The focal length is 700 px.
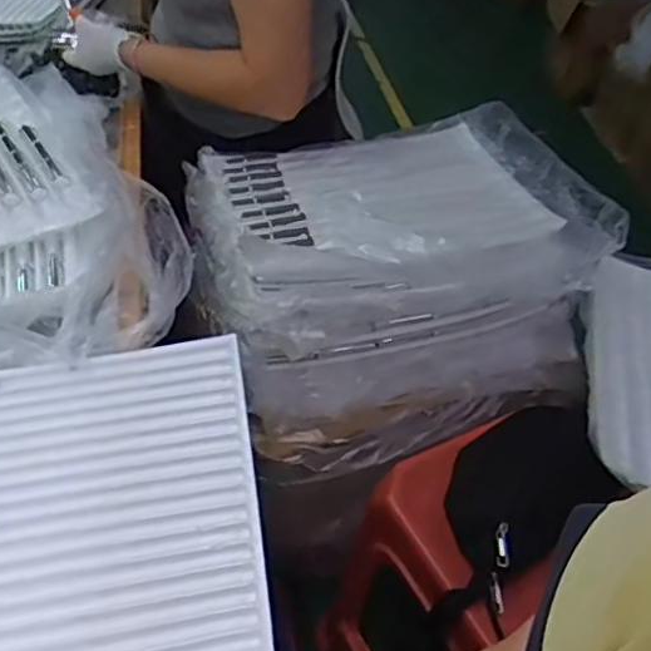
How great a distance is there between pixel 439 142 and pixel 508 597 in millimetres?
681

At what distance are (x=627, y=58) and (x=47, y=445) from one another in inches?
100.77

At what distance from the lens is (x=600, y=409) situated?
87.2 centimetres

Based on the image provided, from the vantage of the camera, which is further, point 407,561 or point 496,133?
point 496,133

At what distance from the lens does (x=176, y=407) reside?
616mm

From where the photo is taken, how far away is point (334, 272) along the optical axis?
0.81 meters

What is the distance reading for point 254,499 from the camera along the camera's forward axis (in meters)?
0.54

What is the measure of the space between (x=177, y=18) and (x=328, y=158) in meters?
0.30

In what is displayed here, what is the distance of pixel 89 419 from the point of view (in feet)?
1.99

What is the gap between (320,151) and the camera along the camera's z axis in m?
1.07

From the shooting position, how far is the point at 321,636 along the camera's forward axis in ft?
3.60

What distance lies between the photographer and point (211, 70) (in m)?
0.96

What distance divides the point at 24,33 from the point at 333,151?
58.6 cm

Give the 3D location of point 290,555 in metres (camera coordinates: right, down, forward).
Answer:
(-0.056, 0.364, 1.099)

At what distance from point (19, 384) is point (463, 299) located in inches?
20.73

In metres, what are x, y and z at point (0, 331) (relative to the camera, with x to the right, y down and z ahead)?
(-0.298, 0.006, 0.644)

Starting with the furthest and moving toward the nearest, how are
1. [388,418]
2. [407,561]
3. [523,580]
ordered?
[388,418], [407,561], [523,580]

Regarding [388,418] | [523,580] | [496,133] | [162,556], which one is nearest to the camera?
[162,556]

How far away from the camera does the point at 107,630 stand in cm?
47.5

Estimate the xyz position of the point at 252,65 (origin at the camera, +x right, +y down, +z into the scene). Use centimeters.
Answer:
(-9.8, -35.0, 95.2)

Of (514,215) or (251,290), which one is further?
(514,215)

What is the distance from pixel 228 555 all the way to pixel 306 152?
0.70 meters

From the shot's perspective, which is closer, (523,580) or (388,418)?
(523,580)
